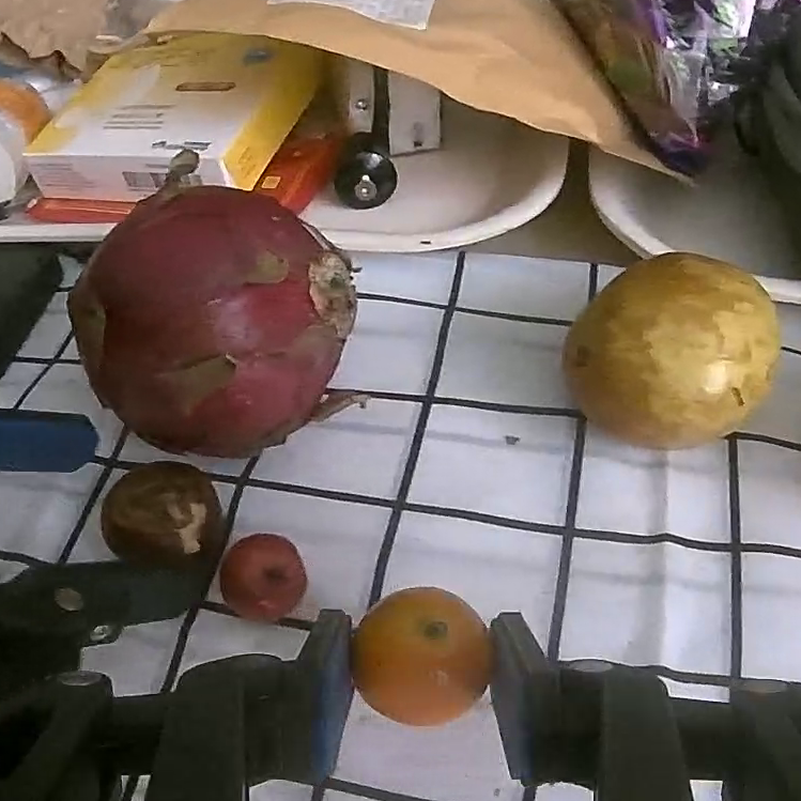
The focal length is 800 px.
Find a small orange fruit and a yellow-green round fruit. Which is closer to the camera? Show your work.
Small orange fruit: at (419, 656), depth ≈ 12.5 cm
Yellow-green round fruit: at (673, 353), depth ≈ 19.3 cm
Depths: 12.5 < 19.3
Closer to the camera: small orange fruit
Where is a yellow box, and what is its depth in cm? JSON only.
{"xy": [171, 122], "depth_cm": 30.2}
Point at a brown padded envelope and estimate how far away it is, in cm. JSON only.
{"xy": [431, 22], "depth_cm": 26.2}
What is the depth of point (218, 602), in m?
0.204
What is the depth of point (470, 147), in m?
0.321
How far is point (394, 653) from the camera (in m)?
0.126
